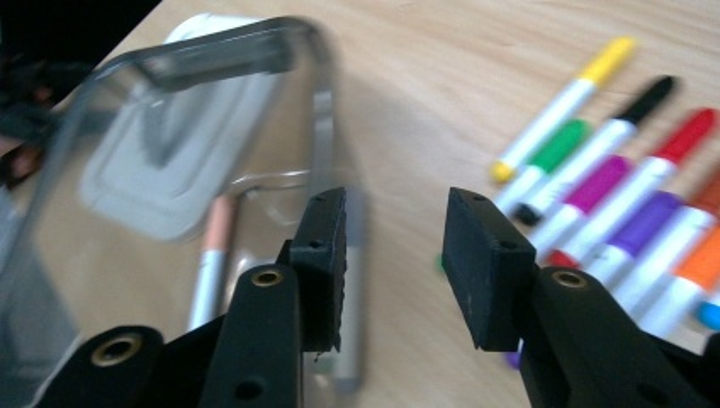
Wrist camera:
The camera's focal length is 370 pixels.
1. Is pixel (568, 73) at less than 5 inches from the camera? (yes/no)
no
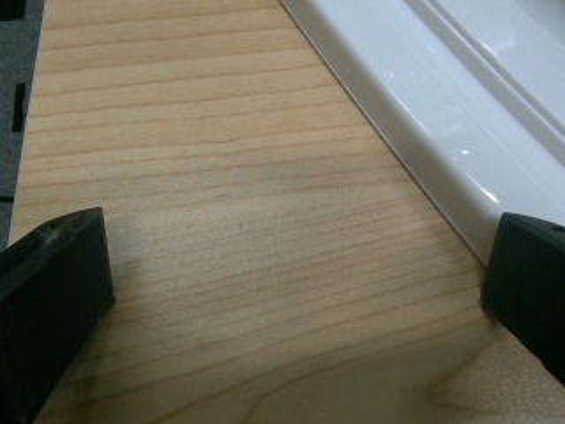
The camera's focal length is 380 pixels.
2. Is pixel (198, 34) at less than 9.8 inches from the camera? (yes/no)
yes
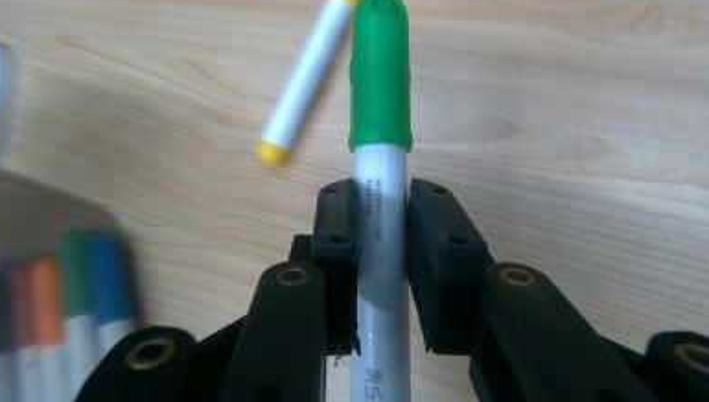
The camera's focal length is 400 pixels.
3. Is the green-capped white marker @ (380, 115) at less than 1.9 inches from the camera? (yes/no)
no
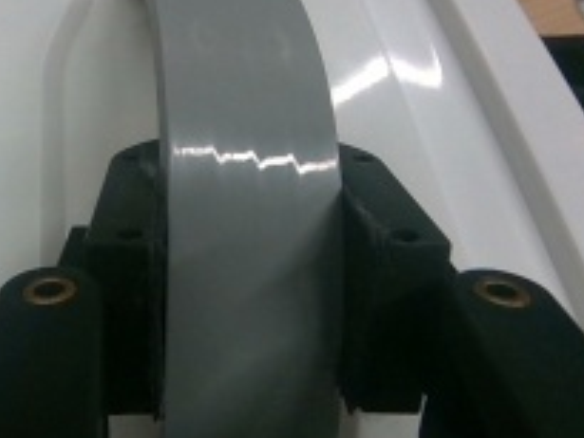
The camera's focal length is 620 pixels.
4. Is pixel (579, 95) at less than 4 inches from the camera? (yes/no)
no
